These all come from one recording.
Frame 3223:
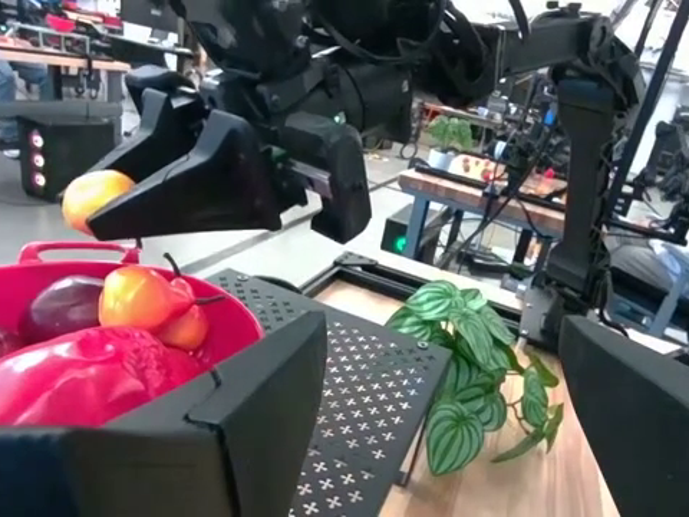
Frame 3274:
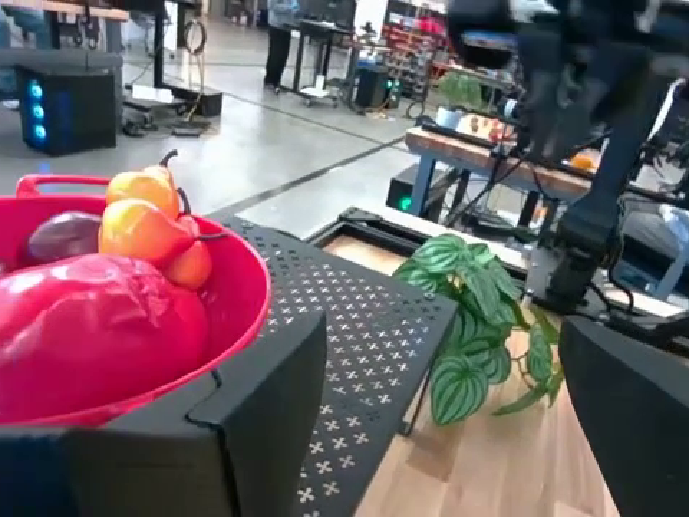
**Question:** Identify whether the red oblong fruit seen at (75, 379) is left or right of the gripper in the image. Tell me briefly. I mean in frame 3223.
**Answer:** left

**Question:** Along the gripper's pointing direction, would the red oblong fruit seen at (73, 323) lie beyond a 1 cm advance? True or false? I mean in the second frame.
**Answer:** True.

